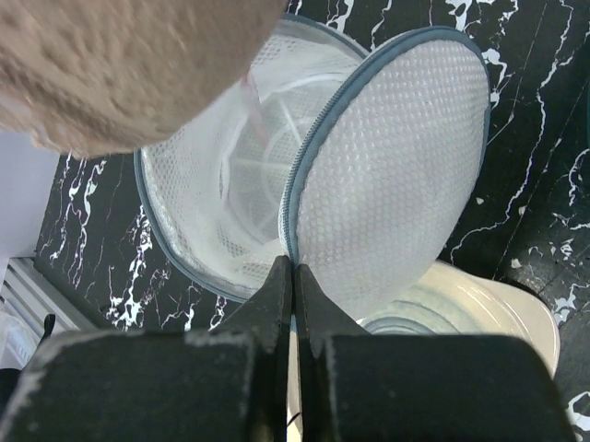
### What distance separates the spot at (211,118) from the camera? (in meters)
0.21 m

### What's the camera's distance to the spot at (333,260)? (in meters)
0.14 m

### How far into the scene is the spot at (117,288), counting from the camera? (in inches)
18 in

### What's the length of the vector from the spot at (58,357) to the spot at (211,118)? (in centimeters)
19 cm

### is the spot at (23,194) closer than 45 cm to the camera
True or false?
False

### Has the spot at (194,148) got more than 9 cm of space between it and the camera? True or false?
True

